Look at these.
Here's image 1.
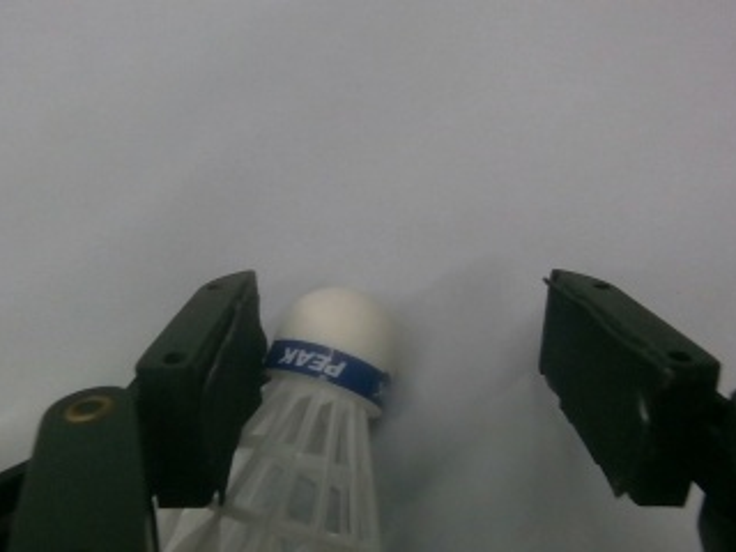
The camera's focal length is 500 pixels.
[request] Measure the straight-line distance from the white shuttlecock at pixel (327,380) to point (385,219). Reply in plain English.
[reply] As the crow flies, the white shuttlecock at pixel (327,380) to point (385,219) is 0.049 metres.
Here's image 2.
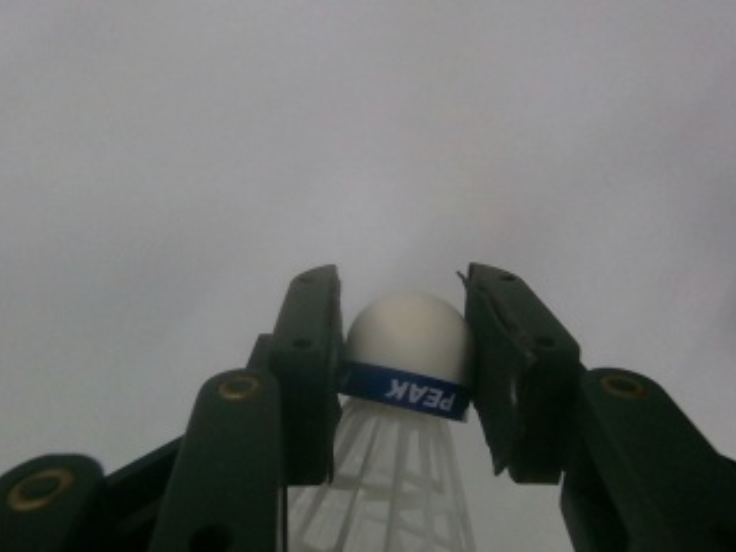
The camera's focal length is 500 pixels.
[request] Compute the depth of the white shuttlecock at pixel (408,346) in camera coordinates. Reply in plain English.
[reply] Seen from the camera, the white shuttlecock at pixel (408,346) lies at a depth of 0.089 metres.
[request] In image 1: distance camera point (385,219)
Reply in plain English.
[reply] The depth of point (385,219) is 0.127 metres.
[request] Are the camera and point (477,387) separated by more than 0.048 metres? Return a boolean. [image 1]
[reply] True
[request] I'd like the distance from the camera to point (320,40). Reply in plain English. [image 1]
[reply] Measured from the camera, point (320,40) is 0.144 metres away.
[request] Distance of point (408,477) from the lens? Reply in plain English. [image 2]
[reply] The range from the camera to point (408,477) is 0.088 metres.
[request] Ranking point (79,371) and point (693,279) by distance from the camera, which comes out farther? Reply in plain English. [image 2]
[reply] Looking at point (79,371) and point (693,279), the one further back is point (693,279).
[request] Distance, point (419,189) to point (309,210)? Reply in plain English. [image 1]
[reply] Straight-line distance, point (419,189) to point (309,210): 0.029 metres.
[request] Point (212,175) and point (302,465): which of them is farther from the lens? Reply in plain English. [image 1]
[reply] For point (212,175) versus point (302,465), the deeper object is point (212,175).
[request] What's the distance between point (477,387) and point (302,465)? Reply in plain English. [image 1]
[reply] The 3D distance between point (477,387) and point (302,465) comes to 0.053 metres.
